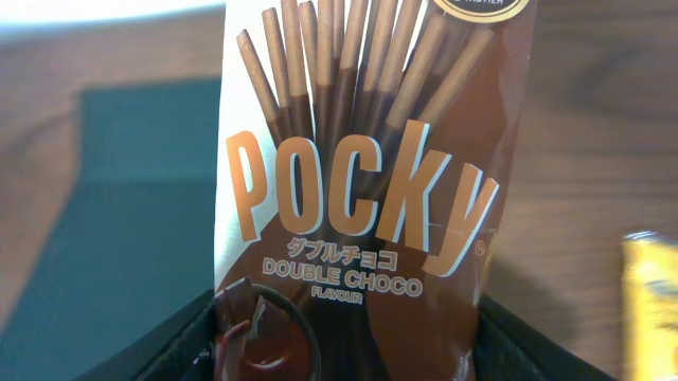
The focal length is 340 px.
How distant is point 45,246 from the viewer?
0.931ft

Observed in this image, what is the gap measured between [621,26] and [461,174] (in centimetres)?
22.4

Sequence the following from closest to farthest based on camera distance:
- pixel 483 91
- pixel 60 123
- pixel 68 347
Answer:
pixel 483 91 → pixel 68 347 → pixel 60 123

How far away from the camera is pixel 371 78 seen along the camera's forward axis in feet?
0.27

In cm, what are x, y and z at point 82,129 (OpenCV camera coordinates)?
(-21.1, -5.0, 28.3)

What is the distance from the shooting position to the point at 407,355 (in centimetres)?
8.1

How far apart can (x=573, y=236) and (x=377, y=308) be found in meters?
0.19

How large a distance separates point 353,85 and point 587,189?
0.20m

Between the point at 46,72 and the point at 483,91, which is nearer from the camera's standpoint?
the point at 483,91

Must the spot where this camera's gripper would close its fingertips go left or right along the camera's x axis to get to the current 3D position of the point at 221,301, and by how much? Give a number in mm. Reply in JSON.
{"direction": "left", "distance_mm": 29}

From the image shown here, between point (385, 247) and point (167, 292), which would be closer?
point (385, 247)

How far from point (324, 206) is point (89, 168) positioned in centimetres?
28.1

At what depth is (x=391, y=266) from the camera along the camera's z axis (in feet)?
0.27

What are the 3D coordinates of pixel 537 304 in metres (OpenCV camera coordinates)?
(0.129, 0.074, 0.218)

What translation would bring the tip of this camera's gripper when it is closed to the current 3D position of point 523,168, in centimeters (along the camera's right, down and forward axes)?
(12.2, -4.8, 12.7)

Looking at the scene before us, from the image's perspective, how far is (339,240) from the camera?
84 mm

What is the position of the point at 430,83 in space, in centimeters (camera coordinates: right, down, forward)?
(2.2, -2.5, 8.1)

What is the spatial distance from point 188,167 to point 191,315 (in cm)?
20.7

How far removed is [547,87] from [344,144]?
0.20 metres

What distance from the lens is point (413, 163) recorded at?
81 mm

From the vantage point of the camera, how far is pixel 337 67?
84 mm

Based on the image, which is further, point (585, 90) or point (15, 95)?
point (15, 95)

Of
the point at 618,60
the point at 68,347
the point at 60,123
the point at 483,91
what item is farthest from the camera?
the point at 60,123

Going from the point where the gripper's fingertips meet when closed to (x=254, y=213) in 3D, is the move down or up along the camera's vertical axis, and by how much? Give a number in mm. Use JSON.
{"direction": "up", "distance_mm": 29}

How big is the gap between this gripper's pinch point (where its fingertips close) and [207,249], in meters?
0.19

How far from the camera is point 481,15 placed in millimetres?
80

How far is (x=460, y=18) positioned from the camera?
8.1 centimetres
